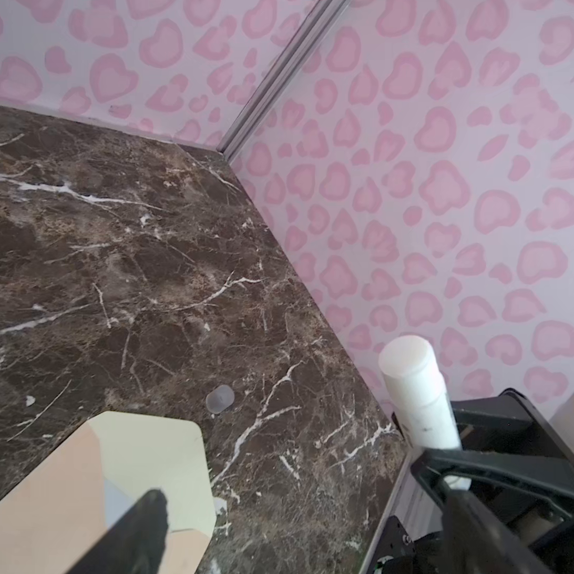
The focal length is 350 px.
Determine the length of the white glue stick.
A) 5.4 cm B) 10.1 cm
A) 5.4 cm
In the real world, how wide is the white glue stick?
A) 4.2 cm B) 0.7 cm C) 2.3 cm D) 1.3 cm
C) 2.3 cm
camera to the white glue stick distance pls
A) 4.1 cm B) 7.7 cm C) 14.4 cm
C) 14.4 cm
